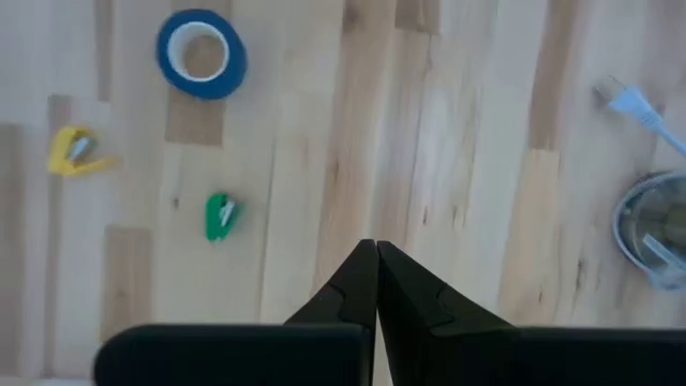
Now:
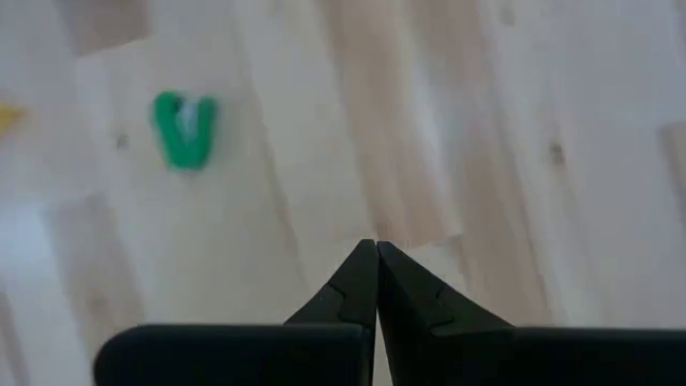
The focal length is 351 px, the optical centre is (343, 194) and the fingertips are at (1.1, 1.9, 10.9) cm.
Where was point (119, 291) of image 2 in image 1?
[140, 294]
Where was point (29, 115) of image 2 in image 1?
[123, 163]
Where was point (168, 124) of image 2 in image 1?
[213, 212]
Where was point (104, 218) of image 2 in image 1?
[146, 246]
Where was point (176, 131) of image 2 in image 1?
[216, 217]
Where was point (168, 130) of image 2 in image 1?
[212, 215]
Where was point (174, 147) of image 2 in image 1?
[211, 226]
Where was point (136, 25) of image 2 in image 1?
[214, 134]
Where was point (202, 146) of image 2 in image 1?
[227, 228]
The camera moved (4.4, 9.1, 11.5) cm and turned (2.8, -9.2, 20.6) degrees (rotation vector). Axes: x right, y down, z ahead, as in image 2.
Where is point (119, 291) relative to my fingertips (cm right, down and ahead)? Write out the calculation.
Same point in image 1: (140, 294)
Lens distortion: small
Corrected for the turn = (140, 294) rotated by (-2.8, 9.2, -20.6) degrees = (253, 358)
Shift in x = 253 - 119 = 134 px
Pixels from centre = 253 - 343 = -90 px
Depth = (focal length * move right - pixels from centre * move ahead) / shift = (351 * 4.4 - (-90) * 11.5) / 134 = (1544.4 - (-1035)) / 134 = 2579.4 / 134 = 19.2 cm
Right of the camera = (x - centre x) * depth / focal length = (119 - 343) * 19.2 / 351 = -12.3 cm
Down from the camera = (y - centre y) * depth / focal length = (291 - 194) * 19.2 / 351 = 5.3 cm
From the fingertips = (right, down, depth) - fingertips = (-12.3, 5.3, 19.2) - (1.1, 1.9, 10.9) = (-13.4, 3.4, 8.3) cm
Between the fingers? no
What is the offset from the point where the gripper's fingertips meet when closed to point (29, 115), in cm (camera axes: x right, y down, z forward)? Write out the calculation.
Same point in image 1: (123, 163)
Lens distortion: small
Corrected for the turn = (123, 163) rotated by (-2.8, 9.2, -20.6) degrees = (199, 245)
Shift in x = 199 - 29 = 170 px
Pixels from centre = 199 - 343 = -144 px
Depth = (focal length * move right - pixels from centre * move ahead) / shift = (351 * 4.4 - (-144) * 11.5) / 170 = (1544.4 - (-1656)) / 170 = 3200.4 / 170 = 18.8 cm
Right of the camera ≈ -17.0 cm
Down from the camera ≈ -4.3 cm
From the fingertips = (right, down, depth) - fingertips = (-17.0, -4.3, 18.8) - (1.1, 1.9, 10.9) = (-18.1, -6.2, 7.9) cm
Between the fingers? no
